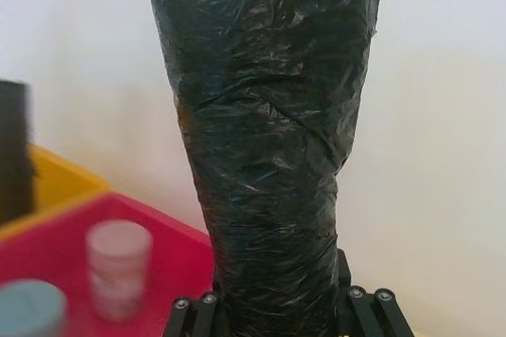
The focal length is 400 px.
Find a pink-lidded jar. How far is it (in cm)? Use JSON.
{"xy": [120, 244], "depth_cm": 33.2}
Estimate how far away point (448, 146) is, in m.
0.31
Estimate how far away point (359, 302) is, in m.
0.14
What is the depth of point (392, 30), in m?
0.30
